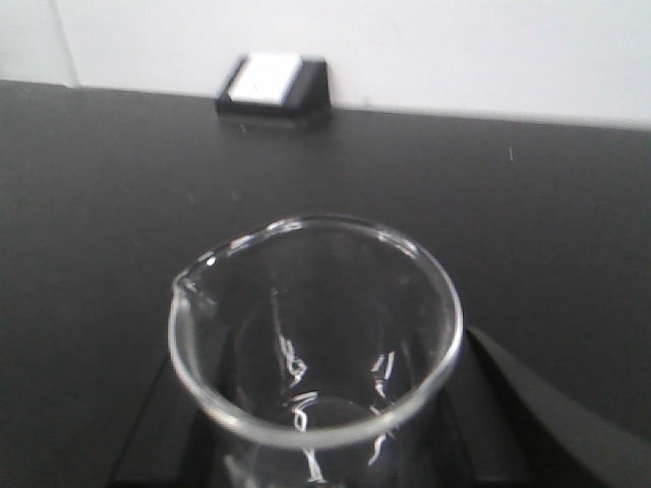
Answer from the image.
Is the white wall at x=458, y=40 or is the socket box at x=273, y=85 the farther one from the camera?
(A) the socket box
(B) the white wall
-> A
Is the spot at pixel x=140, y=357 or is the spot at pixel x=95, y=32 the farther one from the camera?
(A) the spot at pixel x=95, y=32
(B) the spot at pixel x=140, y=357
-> A
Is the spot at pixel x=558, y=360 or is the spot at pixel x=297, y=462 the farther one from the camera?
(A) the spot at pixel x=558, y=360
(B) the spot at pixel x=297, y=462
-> A
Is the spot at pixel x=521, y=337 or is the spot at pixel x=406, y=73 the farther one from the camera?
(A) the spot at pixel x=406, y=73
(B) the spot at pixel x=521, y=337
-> A
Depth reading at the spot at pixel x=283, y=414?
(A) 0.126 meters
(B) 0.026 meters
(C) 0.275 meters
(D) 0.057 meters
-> A
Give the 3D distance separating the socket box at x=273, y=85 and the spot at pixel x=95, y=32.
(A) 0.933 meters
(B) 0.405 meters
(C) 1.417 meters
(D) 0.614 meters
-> B
